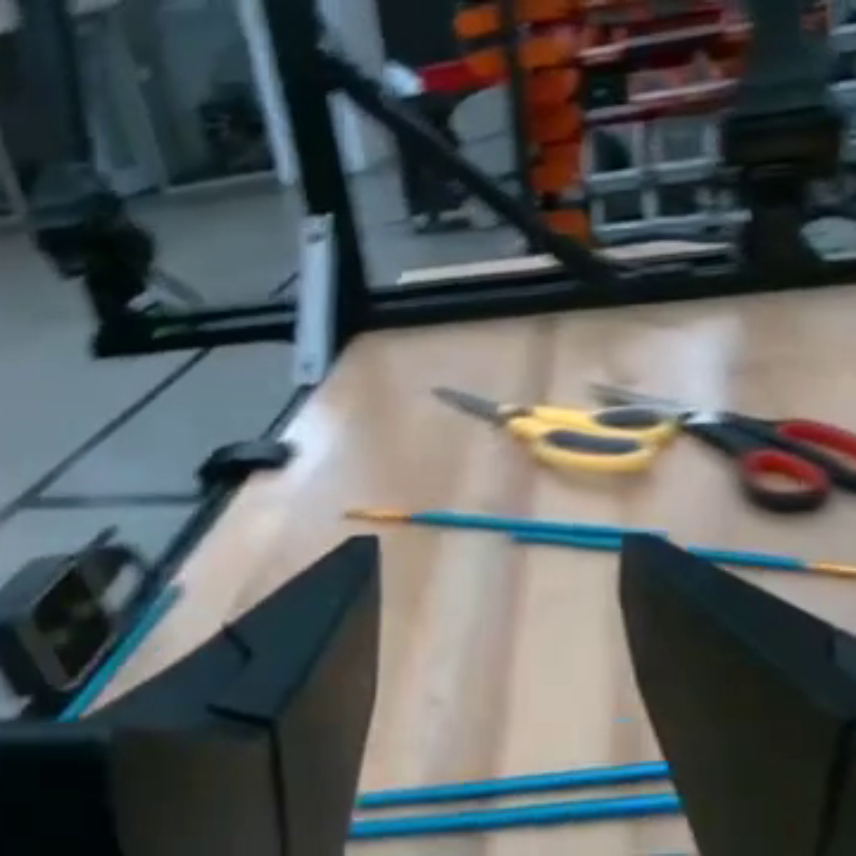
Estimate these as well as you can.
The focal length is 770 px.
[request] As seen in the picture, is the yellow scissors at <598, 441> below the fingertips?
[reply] no
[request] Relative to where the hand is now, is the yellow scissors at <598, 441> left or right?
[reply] right
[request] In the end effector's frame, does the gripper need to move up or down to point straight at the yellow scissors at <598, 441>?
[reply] down
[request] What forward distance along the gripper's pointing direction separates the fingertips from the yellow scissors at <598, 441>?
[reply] 12.0 inches
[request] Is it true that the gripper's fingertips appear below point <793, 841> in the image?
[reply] no
